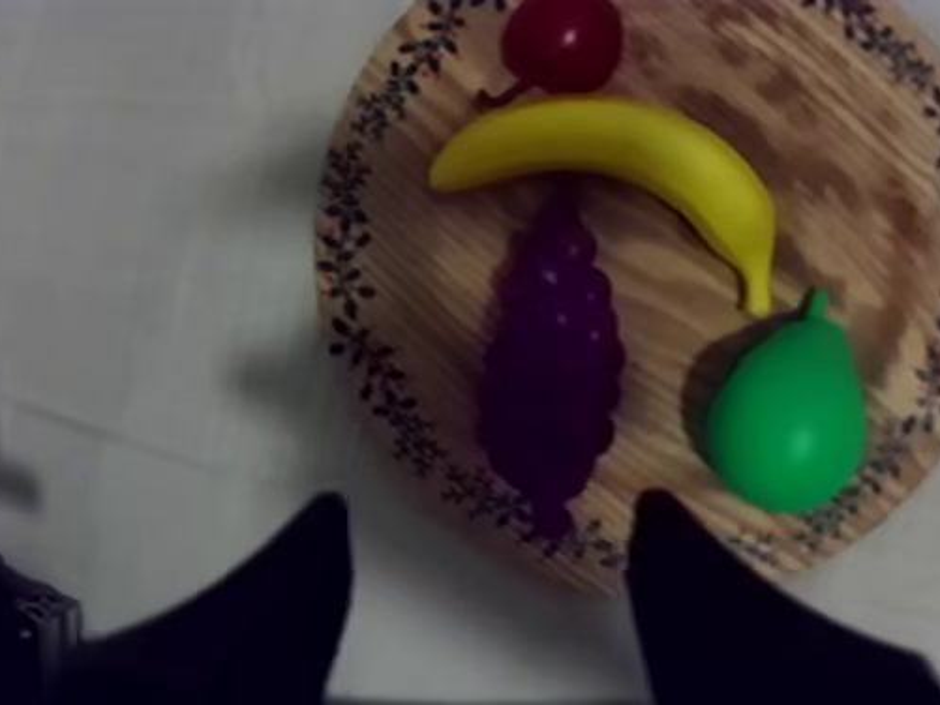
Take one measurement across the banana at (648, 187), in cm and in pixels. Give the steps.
Actual span ≈ 12.4 cm
Opposite edges: (478, 120), (773, 236)
Apparent span = √((773 - 478)² + (236 - 120)²) = 317 px
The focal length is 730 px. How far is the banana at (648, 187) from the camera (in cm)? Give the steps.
Distance = focal length × actual span / apparent span = 730 × 12.4 / 317 = 28.6 cm
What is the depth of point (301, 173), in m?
0.315
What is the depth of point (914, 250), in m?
0.282
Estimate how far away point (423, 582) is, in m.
0.323
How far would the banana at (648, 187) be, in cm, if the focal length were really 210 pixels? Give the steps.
Distance = focal length × actual span / apparent span = 210 × 12.4 / 317 = 8.2 cm
